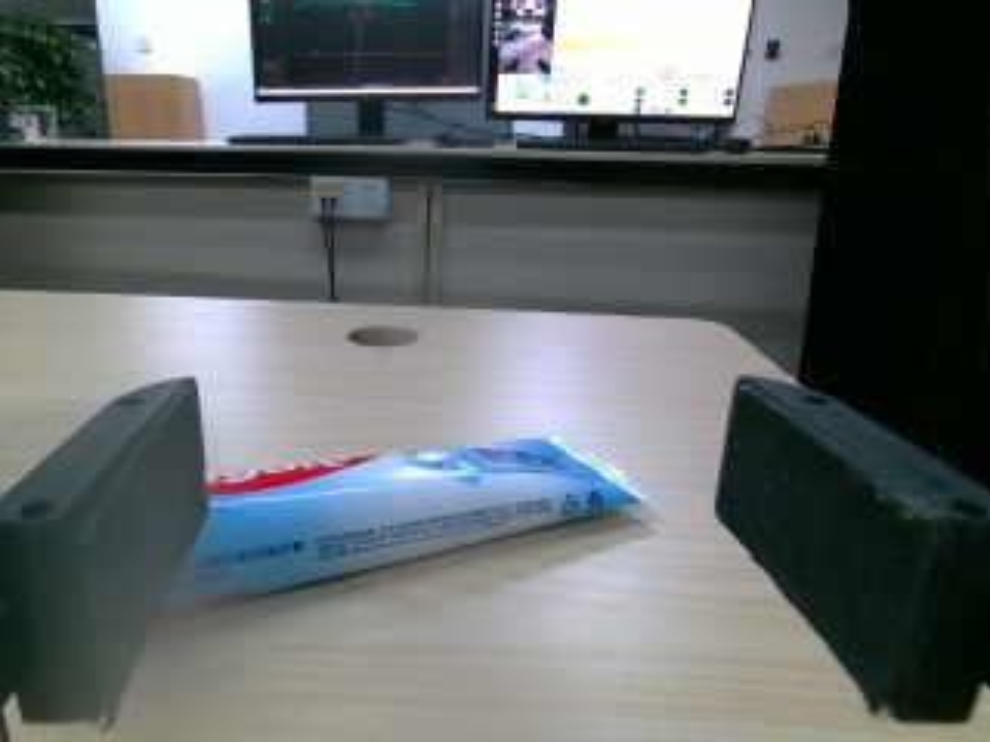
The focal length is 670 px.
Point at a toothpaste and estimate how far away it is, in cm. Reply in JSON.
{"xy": [329, 517], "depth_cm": 20.4}
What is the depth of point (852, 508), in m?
0.070
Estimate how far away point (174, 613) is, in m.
0.197
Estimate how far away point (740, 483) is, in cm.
9.2
